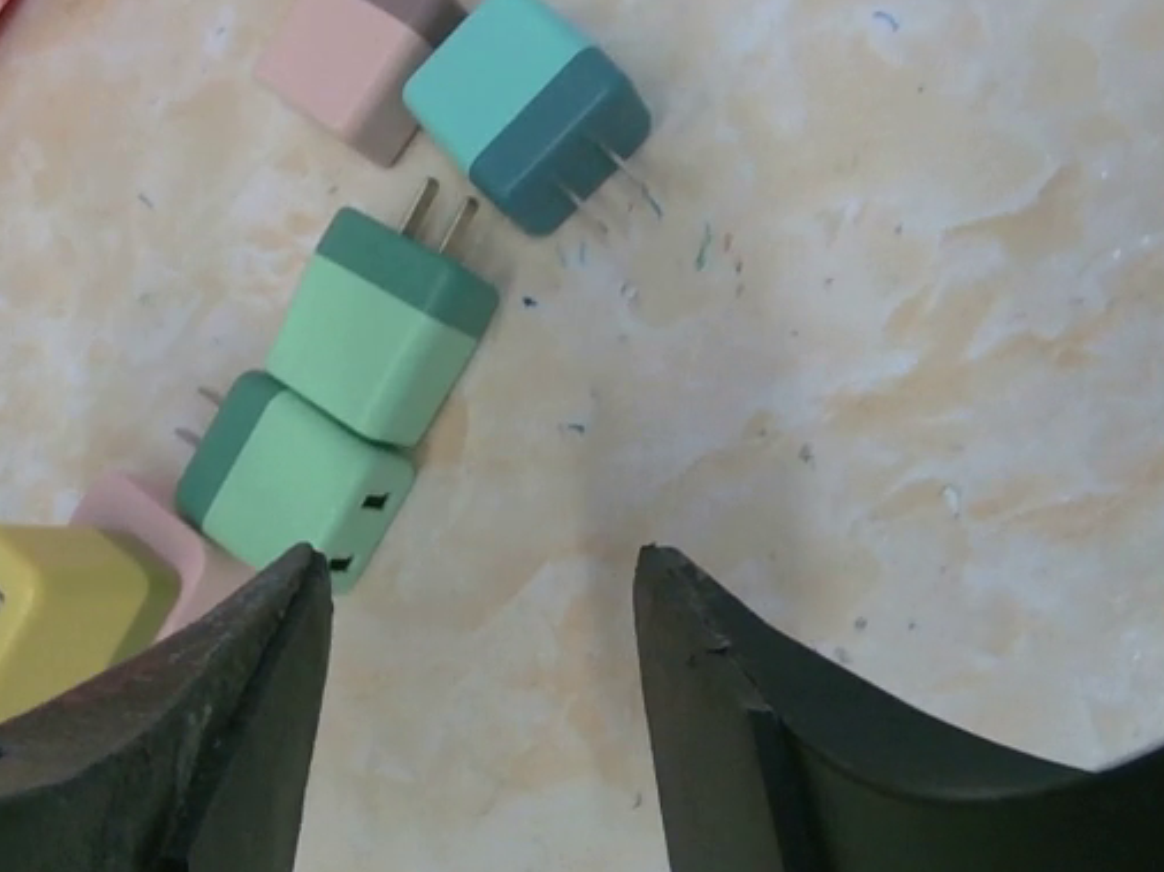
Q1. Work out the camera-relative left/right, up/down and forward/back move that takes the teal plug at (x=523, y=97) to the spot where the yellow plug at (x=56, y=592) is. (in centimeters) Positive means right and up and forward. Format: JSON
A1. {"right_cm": -9.6, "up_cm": -10.8, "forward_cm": -2.0}

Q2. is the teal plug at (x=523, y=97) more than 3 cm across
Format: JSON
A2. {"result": true}

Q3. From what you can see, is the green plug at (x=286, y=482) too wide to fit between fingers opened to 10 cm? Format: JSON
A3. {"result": false}

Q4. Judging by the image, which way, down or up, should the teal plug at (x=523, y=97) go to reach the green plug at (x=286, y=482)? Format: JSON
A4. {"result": "down"}

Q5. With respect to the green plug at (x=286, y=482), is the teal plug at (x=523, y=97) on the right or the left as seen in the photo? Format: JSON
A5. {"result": "right"}

